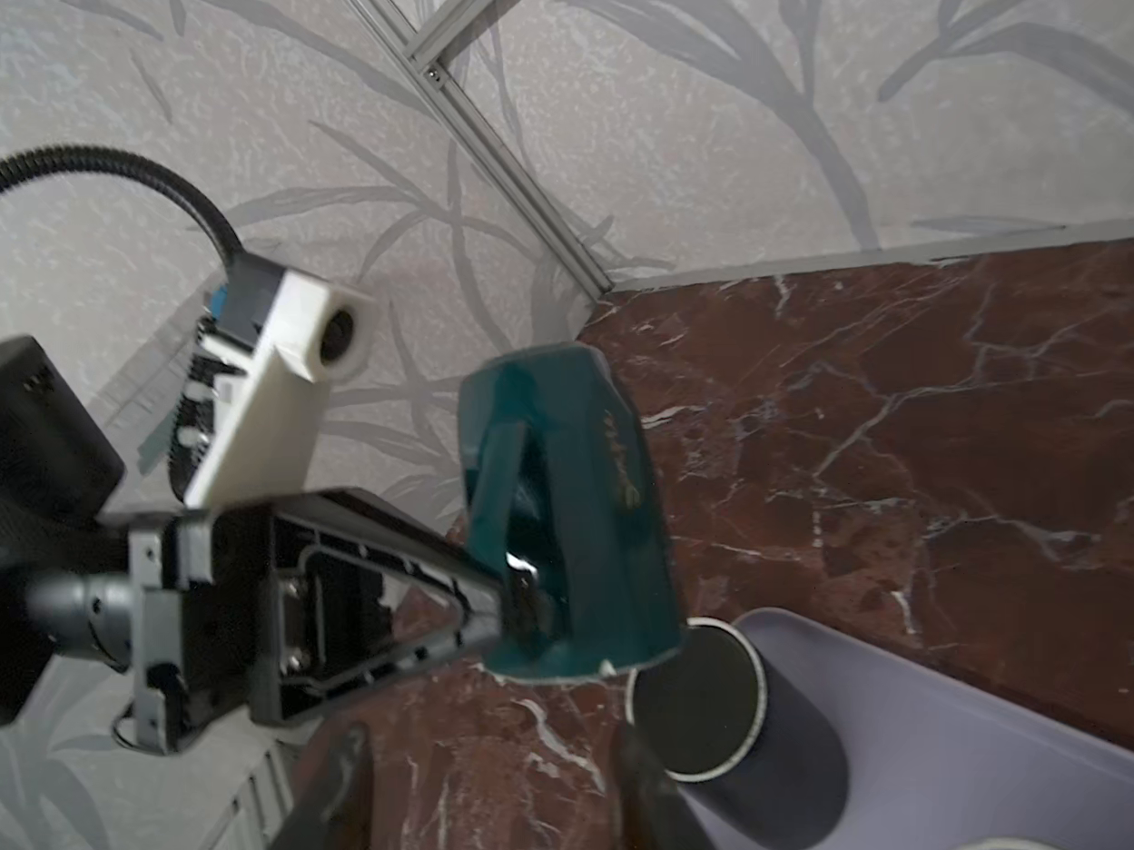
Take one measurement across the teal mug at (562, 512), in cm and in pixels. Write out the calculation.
Physical span ≈ 6.2 cm
Endpoints: (465, 528), (659, 498)
Apparent span = √((659 - 465)² + (528 - 498)²) = 196 px
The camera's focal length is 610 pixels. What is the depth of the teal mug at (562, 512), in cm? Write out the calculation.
Distance = focal length · physical span / apparent span = 610 · 6.2 / 196 = 19.3 cm
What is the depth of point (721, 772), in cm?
29.0
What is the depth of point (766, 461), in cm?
50.6
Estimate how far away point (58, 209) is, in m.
0.627
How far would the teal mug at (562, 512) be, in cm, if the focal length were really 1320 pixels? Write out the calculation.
Distance = focal length · physical span / apparent span = 1320 · 6.2 / 196 = 41.8 cm
